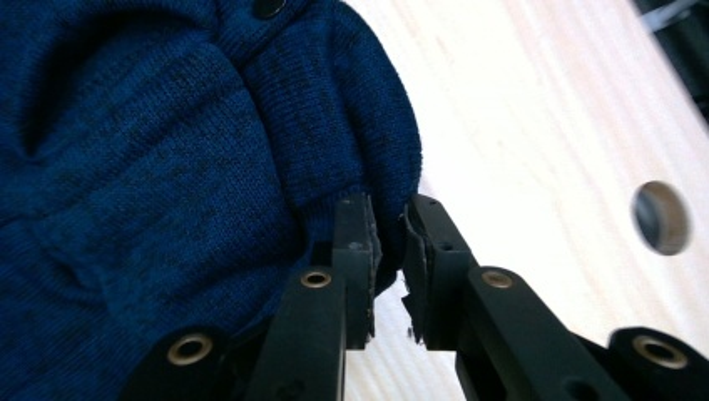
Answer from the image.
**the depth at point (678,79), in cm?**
About 26.7 cm.

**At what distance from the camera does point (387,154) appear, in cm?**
About 9.7 cm.

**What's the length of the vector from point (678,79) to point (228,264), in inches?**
About 13.4 in.

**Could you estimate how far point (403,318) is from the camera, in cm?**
About 18.0 cm.

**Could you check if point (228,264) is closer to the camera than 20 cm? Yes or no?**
Yes.

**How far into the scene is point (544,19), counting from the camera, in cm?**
About 24.2 cm.

